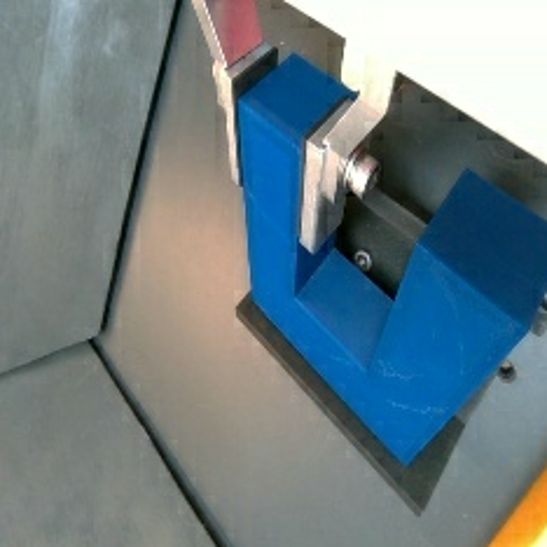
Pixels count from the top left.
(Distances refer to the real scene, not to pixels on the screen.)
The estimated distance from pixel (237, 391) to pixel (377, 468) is 11.8 centimetres.
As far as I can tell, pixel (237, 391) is 26.4 centimetres from the camera.
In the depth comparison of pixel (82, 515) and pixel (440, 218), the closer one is pixel (440, 218).
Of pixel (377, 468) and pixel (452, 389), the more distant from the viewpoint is pixel (377, 468).
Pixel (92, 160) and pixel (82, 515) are 21.7 centimetres apart.
